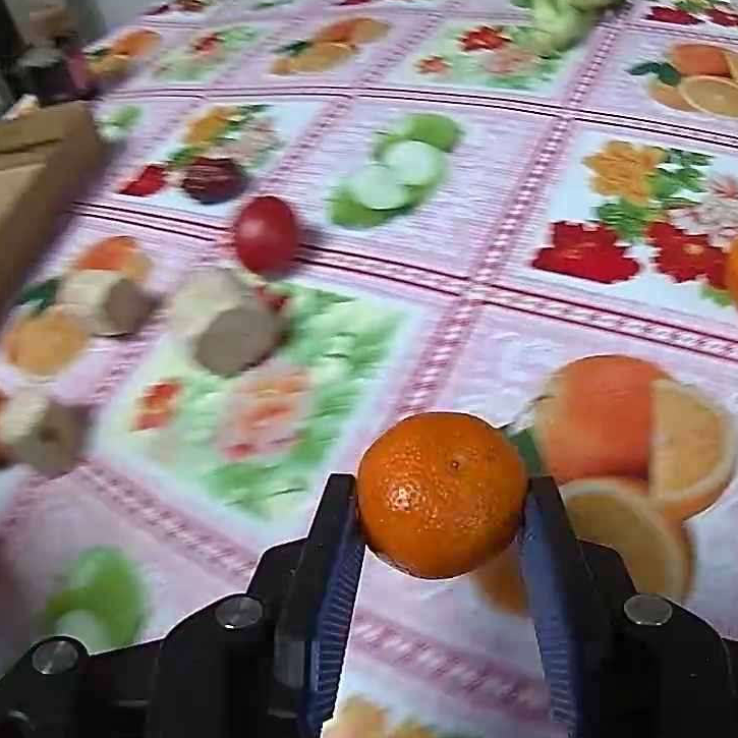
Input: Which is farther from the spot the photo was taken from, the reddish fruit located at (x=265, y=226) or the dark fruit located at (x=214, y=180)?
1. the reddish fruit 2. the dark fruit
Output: 2.
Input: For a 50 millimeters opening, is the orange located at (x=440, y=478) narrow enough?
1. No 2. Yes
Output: 2.
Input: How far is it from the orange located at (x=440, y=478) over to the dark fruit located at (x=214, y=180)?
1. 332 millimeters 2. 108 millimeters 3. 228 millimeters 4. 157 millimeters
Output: 3.
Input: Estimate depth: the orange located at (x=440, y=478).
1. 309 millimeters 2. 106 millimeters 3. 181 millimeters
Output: 2.
